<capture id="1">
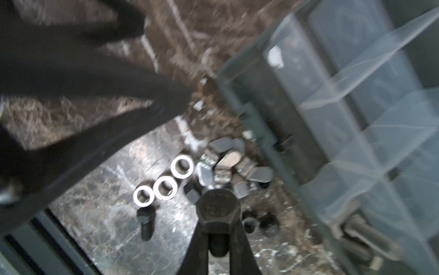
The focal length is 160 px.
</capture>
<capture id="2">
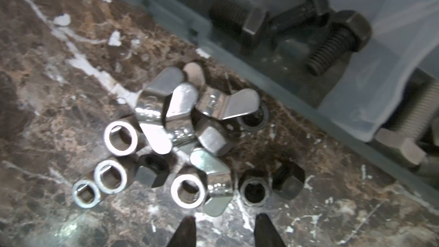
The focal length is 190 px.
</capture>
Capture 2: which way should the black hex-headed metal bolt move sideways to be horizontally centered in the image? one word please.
Left.
